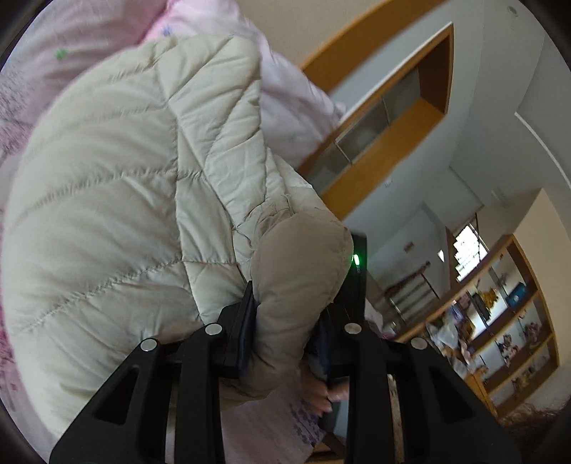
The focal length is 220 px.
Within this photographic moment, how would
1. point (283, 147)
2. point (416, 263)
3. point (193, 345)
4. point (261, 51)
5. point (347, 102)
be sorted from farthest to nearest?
point (416, 263)
point (347, 102)
point (283, 147)
point (261, 51)
point (193, 345)

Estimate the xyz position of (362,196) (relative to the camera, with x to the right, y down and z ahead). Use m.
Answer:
(0.607, -0.289, 1.670)

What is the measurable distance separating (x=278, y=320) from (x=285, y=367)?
25 mm

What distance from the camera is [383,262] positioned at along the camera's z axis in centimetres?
375.4

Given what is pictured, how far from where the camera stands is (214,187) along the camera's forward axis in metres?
0.16

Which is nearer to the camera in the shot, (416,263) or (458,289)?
(458,289)

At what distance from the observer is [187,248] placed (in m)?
0.14

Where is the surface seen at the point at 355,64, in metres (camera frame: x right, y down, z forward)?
(0.232, -0.558, 0.560)

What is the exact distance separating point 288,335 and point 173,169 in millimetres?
134

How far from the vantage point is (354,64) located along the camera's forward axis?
1.829ft

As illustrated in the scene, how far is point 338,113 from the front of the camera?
0.50m

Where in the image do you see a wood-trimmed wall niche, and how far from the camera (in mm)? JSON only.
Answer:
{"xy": [385, 136], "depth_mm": 1548}

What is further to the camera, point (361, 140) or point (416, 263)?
point (416, 263)

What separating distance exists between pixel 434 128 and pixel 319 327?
198.7 cm

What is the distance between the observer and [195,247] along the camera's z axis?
145 mm

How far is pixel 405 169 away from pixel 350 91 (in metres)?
1.33

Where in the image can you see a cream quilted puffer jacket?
(118,200)

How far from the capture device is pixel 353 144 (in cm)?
153.6

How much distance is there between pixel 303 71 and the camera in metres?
0.51
